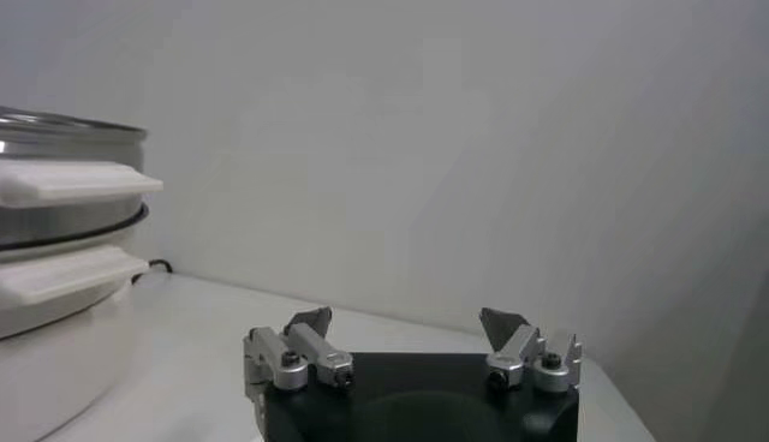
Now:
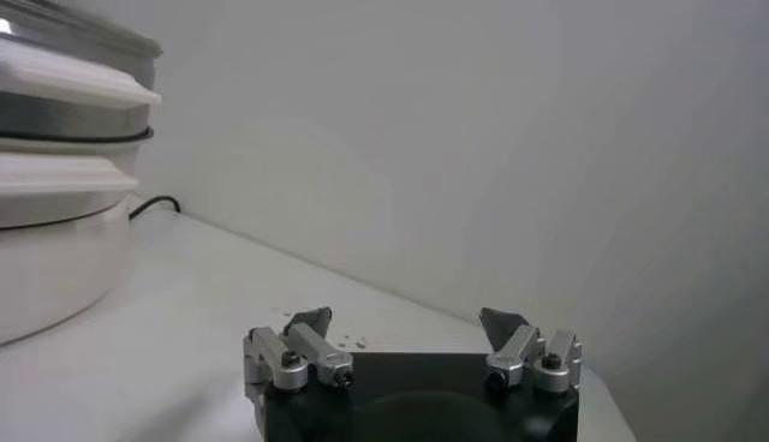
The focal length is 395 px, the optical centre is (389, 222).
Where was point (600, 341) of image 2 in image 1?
[594, 330]
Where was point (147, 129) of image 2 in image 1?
[141, 206]
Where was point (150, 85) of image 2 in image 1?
[142, 167]
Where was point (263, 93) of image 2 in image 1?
[239, 146]
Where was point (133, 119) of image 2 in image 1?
[131, 203]
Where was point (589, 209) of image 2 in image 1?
[563, 210]
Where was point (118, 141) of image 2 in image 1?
[120, 226]
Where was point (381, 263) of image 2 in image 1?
[378, 291]
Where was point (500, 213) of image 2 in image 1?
[482, 226]
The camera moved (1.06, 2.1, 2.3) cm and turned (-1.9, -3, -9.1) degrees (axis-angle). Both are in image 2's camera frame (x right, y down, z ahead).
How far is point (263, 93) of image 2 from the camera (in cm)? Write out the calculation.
Match in image 1: (239, 146)
Lens distortion: small
Without the rotation = (239, 146) rotated by (1.9, 3, 9.1) degrees = (276, 113)
Parallax in y = 113 - 93 = 20 px
Pixels from centre = 113 - 222 = -109 px
Depth = (focal length * move down - pixels from centre * move ahead) / parallax = (395 * 2.1 - (-109) * 2.3) / 20 = (829.5 - (-250.7)) / 20 = 1080.2 / 20 = 54.0 cm
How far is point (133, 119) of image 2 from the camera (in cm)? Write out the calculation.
Match in image 1: (131, 203)
Lens distortion: small
Without the rotation = (131, 203) rotated by (1.9, 3, 9.1) degrees = (166, 153)
Parallax in y = 153 - 119 = 34 px
Pixels from centre = 153 - 222 = -69 px
Depth = (focal length * move down - pixels from centre * move ahead) / parallax = (395 * 2.1 - (-69) * 2.3) / 34 = (829.5 - (-158.7)) / 34 = 988.2 / 34 = 29.1 cm
